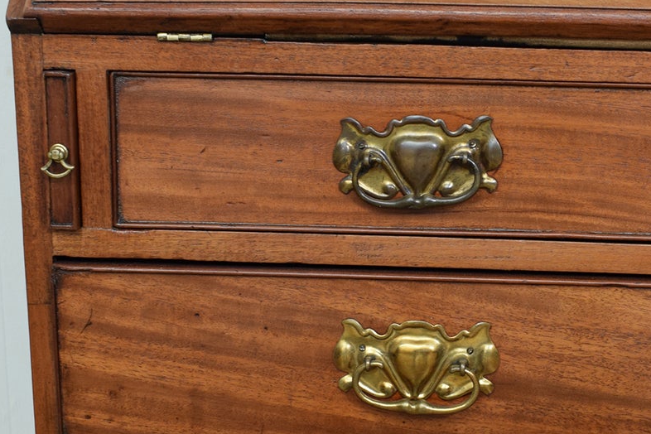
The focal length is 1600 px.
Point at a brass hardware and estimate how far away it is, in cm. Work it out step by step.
Pixel: (417, 162)
Edge pixels: (334, 163), (502, 158)
Size in pixels = √((502 - 334)² + (163 - 158)²) = 168 px
Real size ≈ 10.4 cm
Distance = focal length × real size / size in pixels = 1600 × 10.4 / 168 = 99.0 cm
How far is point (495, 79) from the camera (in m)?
0.979
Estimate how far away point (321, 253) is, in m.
1.002
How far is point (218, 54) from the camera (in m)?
0.975
